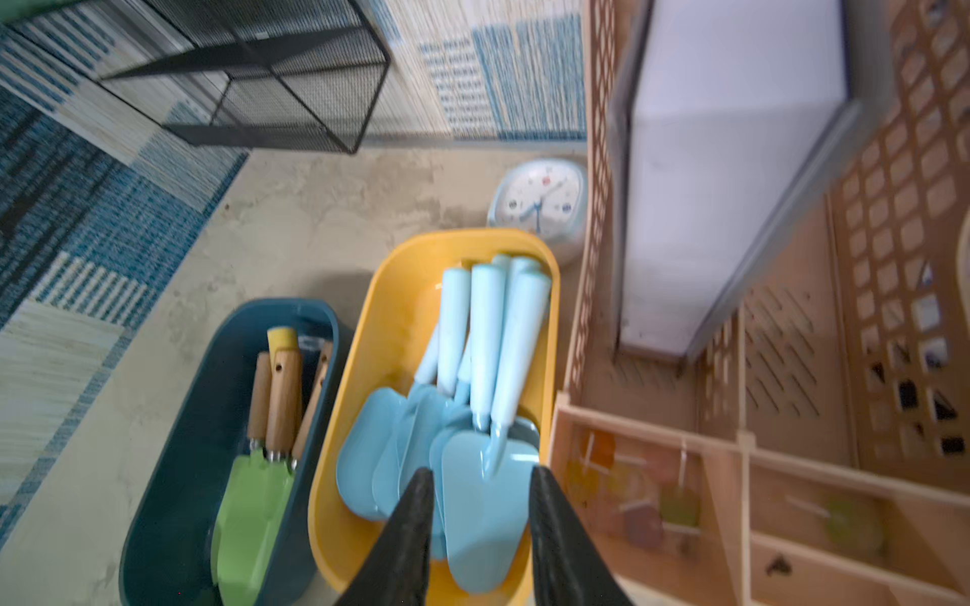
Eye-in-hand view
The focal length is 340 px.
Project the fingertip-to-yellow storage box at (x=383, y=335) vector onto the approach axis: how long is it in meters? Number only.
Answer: 0.198
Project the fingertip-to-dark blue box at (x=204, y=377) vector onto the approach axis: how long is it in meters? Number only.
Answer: 0.202
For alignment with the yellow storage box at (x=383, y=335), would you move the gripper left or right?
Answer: left
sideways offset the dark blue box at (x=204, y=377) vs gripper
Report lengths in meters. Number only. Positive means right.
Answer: -0.272
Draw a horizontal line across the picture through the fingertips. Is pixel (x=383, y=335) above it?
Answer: yes
